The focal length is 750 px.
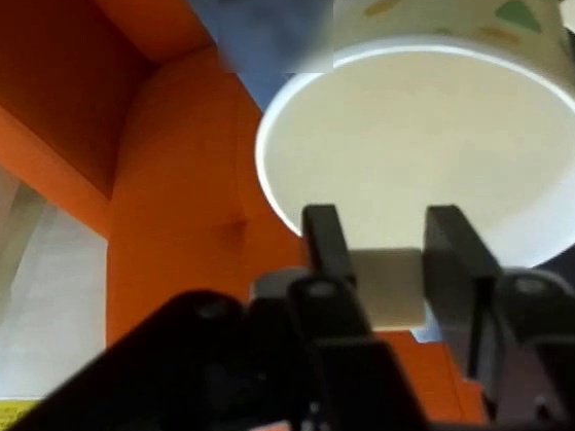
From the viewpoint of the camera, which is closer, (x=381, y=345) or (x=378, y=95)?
(x=381, y=345)

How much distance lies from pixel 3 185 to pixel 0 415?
0.289 meters

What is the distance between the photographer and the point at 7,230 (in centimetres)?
105.1

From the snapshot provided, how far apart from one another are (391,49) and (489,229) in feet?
0.255

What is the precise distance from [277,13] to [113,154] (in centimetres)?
61.3

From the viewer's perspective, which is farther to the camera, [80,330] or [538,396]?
[80,330]

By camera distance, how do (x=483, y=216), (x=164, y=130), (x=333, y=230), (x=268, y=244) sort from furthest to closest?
(x=164, y=130) > (x=268, y=244) > (x=483, y=216) > (x=333, y=230)

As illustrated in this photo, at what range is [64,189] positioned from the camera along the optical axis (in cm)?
83.5

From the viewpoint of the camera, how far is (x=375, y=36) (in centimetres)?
16.8

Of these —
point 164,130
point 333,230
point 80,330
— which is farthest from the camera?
point 80,330

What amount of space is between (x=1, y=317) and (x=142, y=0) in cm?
47.9

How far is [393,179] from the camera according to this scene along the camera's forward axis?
22.1 centimetres

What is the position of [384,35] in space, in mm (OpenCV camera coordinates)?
(22, -41, 168)

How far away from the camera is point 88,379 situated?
101mm

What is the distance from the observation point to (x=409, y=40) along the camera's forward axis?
0.163m

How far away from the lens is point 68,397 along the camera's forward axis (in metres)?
0.098

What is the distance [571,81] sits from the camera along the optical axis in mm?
170

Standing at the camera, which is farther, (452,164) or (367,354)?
(452,164)

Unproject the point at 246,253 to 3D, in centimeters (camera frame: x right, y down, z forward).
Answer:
(-3.9, 3.5, 70.2)

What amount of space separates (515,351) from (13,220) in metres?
1.034

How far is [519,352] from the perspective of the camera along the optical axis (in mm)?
114

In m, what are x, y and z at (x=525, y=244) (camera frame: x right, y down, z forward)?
(0.065, 0.008, 0.213)

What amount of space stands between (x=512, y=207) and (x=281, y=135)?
0.070 metres
